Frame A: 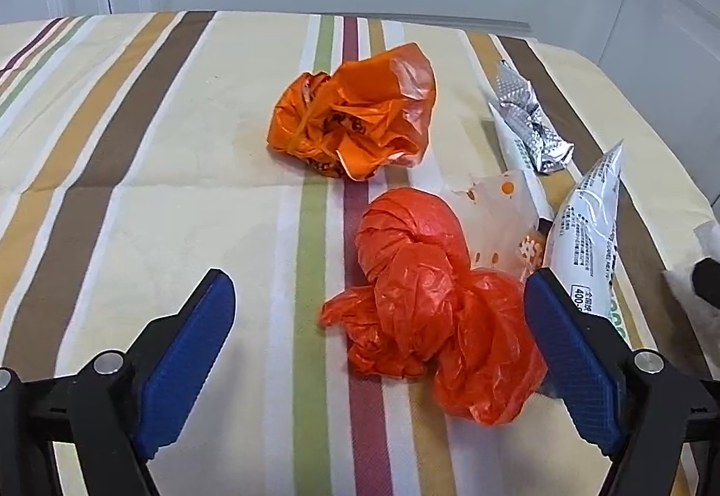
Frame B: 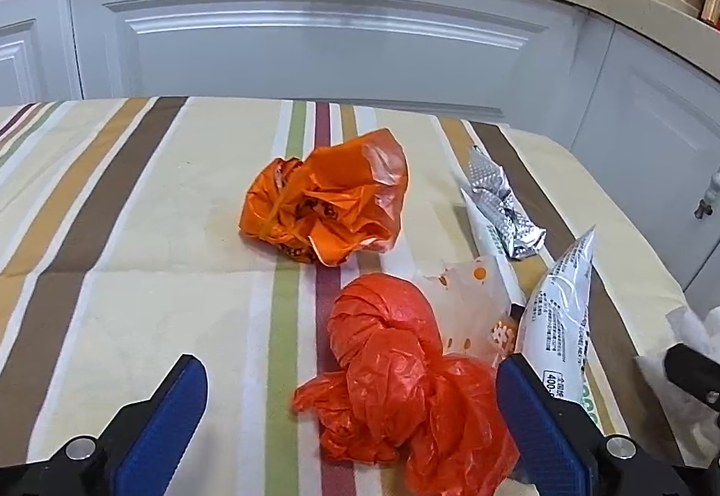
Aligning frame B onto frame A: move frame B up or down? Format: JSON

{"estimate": "up"}

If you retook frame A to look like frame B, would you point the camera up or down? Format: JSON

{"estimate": "up"}

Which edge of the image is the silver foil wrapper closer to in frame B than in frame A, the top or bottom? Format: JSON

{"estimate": "bottom"}

